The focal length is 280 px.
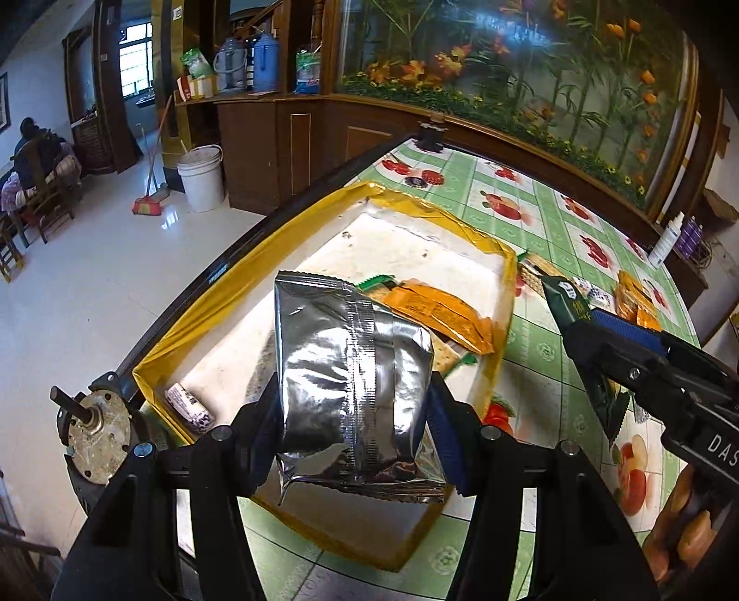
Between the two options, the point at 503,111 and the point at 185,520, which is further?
the point at 503,111

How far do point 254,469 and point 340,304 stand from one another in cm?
6.8

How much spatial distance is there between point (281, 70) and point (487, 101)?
1014mm

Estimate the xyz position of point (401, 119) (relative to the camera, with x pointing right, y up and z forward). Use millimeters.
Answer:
(208, 828, 1084)

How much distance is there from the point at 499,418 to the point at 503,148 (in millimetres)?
1233

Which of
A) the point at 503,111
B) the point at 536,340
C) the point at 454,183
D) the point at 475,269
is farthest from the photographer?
the point at 503,111

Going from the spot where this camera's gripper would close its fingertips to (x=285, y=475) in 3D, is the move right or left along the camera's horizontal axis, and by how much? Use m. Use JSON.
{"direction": "left", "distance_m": 0.024}

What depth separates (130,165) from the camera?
228.0 cm

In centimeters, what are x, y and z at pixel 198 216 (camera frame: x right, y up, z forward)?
(-102.1, 56.8, 159.0)

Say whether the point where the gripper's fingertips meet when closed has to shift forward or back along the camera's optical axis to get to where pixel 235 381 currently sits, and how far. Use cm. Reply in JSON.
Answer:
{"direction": "forward", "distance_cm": 4.8}

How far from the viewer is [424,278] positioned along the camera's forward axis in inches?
10.40

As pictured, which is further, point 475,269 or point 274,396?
point 475,269

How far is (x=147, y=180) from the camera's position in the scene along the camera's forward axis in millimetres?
1979

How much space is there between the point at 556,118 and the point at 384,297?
53.46 inches

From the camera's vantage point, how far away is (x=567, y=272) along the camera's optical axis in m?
0.31

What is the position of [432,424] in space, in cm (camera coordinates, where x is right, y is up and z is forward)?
(2.8, -4.4, 9.4)

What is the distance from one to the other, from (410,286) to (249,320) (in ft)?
0.42

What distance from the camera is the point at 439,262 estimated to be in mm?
280

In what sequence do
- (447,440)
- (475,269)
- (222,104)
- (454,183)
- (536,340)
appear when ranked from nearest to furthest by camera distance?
(447,440) → (536,340) → (475,269) → (454,183) → (222,104)

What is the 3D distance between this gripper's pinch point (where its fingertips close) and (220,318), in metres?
0.11

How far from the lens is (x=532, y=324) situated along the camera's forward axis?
0.794ft

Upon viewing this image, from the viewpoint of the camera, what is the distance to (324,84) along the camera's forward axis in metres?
1.07

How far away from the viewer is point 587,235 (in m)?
0.41

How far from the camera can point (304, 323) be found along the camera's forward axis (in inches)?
4.22

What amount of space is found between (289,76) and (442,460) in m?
1.61

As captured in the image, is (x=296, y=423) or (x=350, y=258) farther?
(x=350, y=258)

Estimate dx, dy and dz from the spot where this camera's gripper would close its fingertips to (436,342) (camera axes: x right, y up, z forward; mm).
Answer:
(56, 8, 62)
